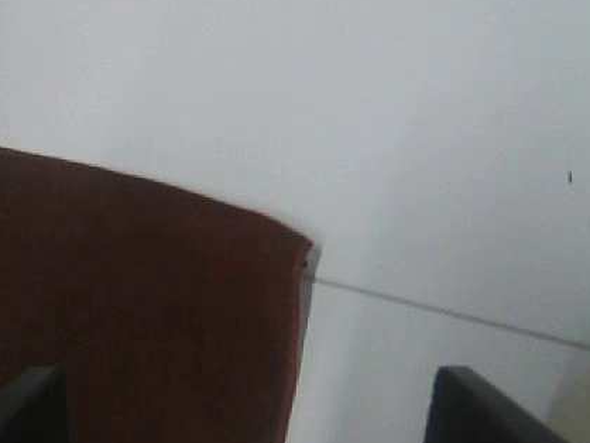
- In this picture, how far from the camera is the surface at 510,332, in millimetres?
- Approximately 338 mm.
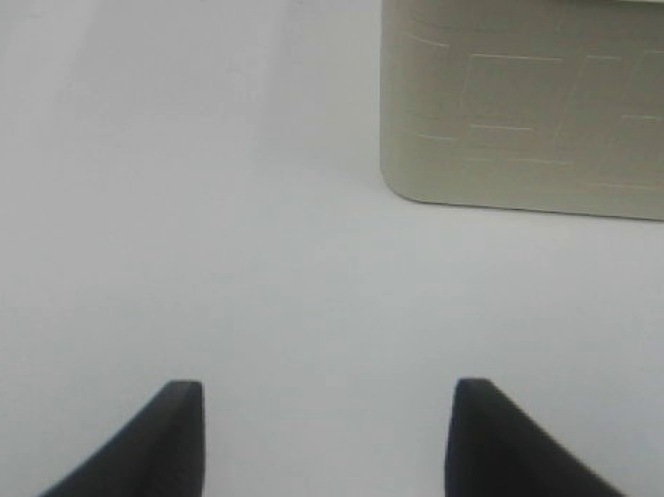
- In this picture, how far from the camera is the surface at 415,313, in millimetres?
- Approximately 396 mm.
